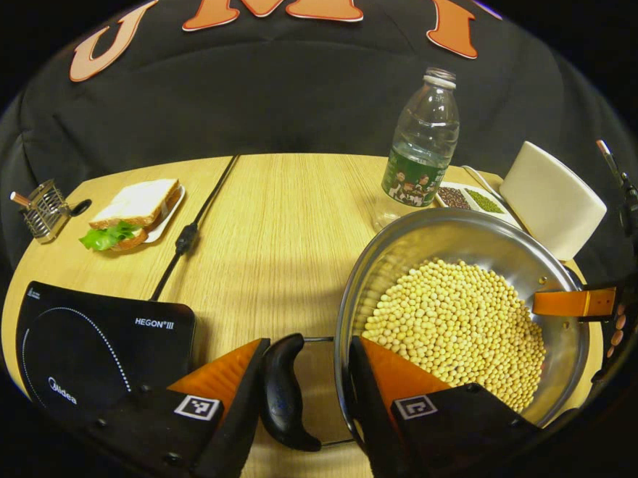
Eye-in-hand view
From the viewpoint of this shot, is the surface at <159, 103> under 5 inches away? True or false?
False.
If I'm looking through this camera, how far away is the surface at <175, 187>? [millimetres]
About 287 millimetres.
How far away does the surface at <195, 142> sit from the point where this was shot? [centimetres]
About 39.1 centimetres.
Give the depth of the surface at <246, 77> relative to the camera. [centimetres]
About 28.6 centimetres.
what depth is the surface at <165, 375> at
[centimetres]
About 10.0 centimetres.
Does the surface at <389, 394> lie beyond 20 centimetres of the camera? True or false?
False.
